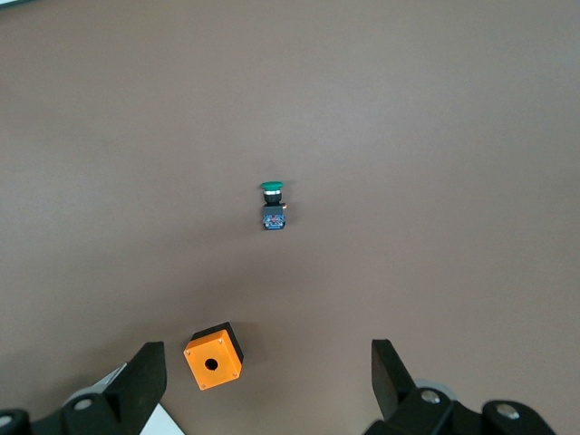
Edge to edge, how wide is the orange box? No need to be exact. about 87 millimetres
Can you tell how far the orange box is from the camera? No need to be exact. about 592 millimetres
